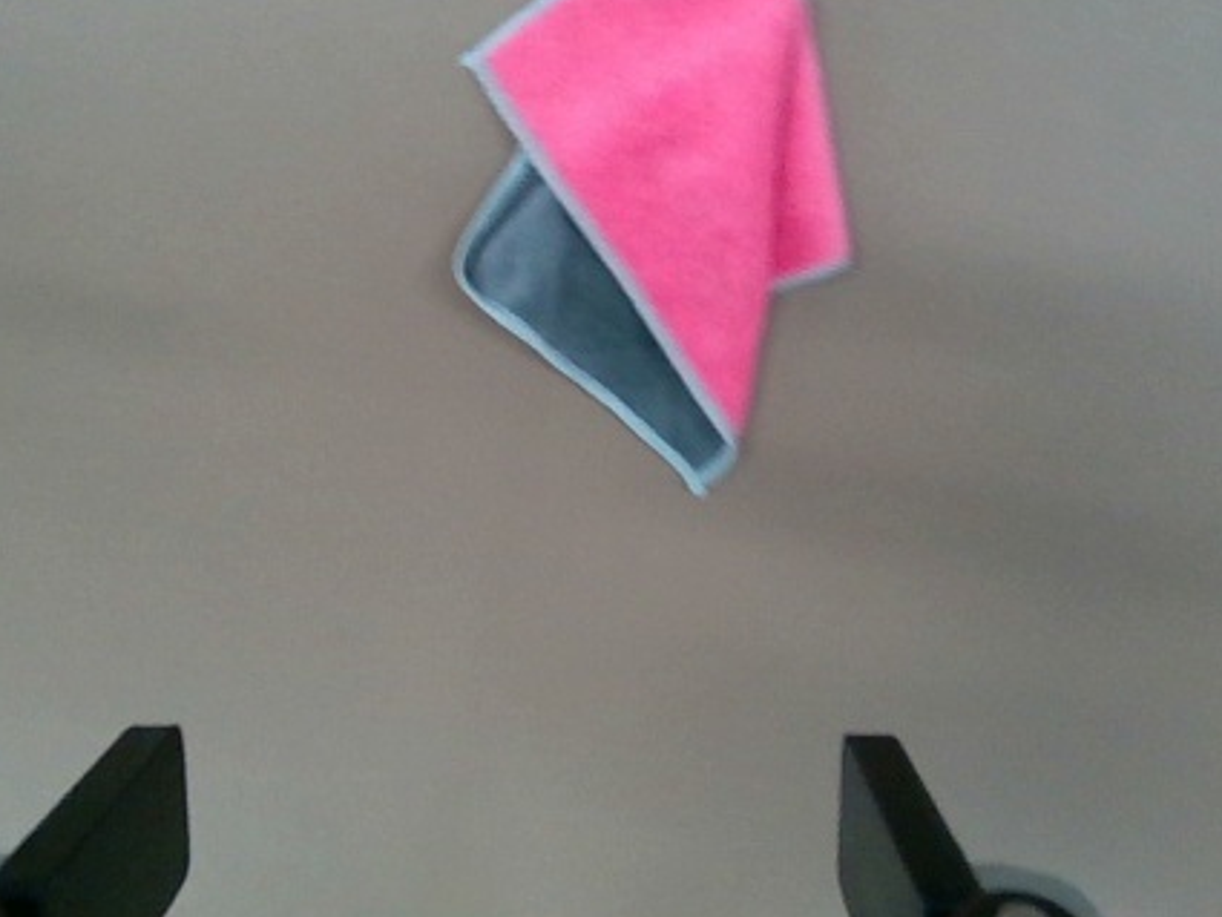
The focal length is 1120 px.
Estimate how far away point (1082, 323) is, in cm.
47.8
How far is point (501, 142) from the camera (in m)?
0.467
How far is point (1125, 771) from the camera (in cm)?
53.9
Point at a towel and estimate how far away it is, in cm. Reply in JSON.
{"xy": [668, 191], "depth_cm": 45.8}
